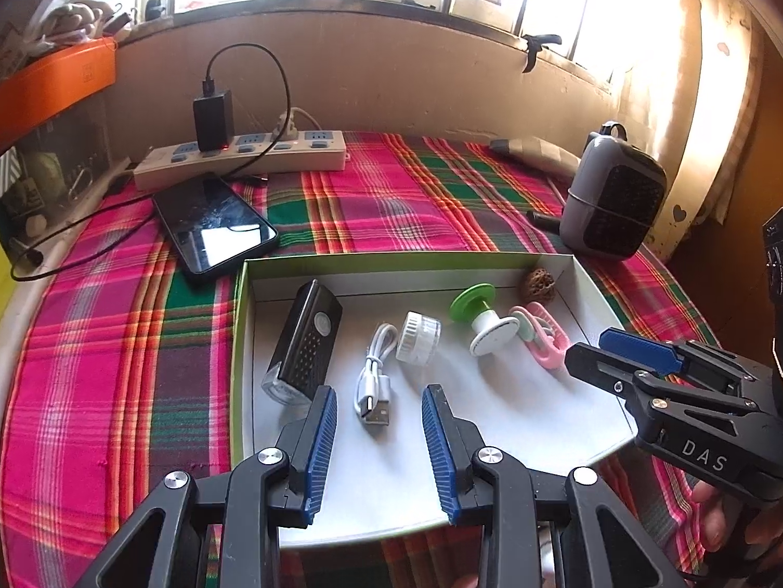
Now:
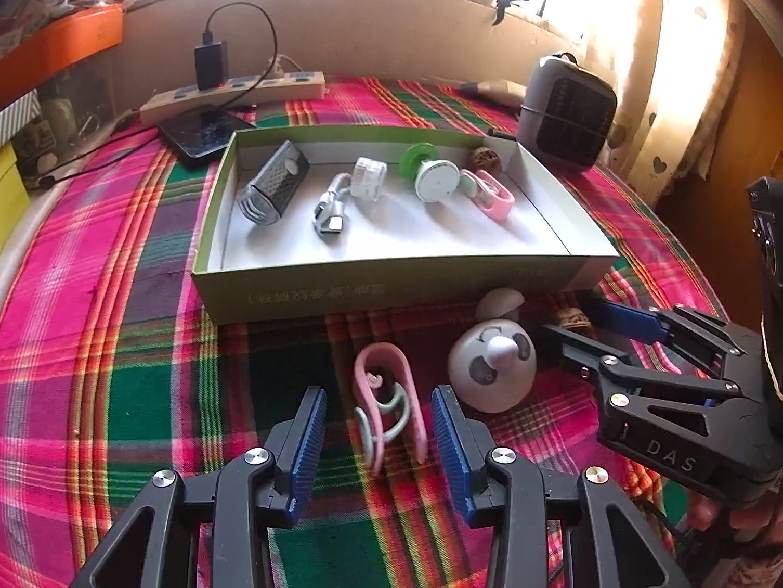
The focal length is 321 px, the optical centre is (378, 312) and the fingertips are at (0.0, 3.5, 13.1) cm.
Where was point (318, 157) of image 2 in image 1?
[351, 288]
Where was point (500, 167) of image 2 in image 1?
[554, 292]
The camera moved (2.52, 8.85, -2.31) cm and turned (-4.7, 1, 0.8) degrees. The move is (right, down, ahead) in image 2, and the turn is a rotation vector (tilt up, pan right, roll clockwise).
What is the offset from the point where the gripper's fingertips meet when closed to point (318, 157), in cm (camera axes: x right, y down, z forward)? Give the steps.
Same point in image 1: (351, 288)
Lens distortion: too large to triangulate
Depth by eye ≈ 22.4 cm
Right of the camera ≈ -4.7 cm
Down from the camera ≈ -12.0 cm
Offset = (right, down, depth) - fingertips = (-4.7, -12.0, 22.4) - (0.0, 3.5, 13.1) = (-4.7, -15.5, 9.3) cm
Between the fingers? no
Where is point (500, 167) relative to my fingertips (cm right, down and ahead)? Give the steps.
Same point in image 1: (554, 292)
Lens distortion: too large to triangulate
Depth by eye ≈ 23.7 cm
Right of the camera ≈ 10.2 cm
Down from the camera ≈ -12.2 cm
Offset = (right, down, depth) - fingertips = (10.2, -12.2, 23.7) - (0.0, 3.5, 13.1) = (10.2, -15.7, 10.6) cm
Between the fingers? no
